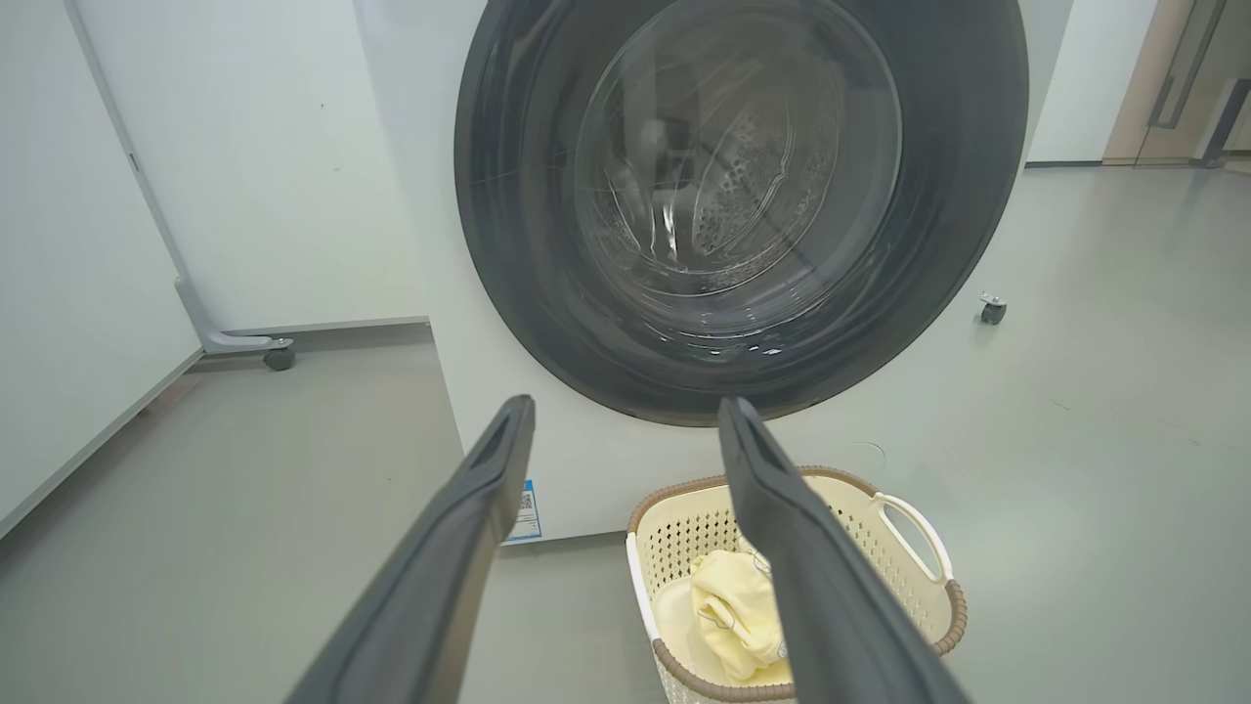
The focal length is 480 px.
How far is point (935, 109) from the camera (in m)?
0.390
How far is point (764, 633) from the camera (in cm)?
43.9
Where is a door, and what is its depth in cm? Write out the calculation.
Position in the image: (507, 243)
Endpoints: (459, 213), (1002, 213)
Size in pixels = 1002 - 459 = 543 px
Physical size: about 46.5 cm
Distance from the camera = focal length * physical size / size in pixels = 480 * 46.5 / 543 = 41.1 cm
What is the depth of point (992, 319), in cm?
114.7
